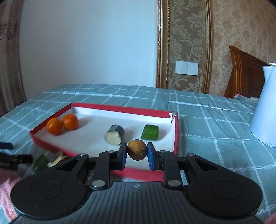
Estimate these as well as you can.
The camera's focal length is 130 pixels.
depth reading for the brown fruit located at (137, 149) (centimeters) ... 12
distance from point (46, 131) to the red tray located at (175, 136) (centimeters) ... 31
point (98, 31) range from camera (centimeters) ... 74
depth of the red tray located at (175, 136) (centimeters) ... 24
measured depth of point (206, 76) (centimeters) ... 82
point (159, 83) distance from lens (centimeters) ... 83
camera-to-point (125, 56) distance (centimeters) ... 83
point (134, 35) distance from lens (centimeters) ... 77
